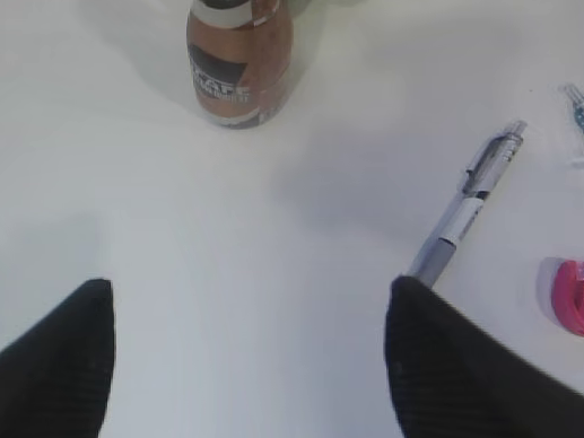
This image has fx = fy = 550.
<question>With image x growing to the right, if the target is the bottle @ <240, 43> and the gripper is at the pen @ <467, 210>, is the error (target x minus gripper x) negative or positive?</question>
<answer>negative</answer>
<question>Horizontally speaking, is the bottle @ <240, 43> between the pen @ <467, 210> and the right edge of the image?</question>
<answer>no</answer>
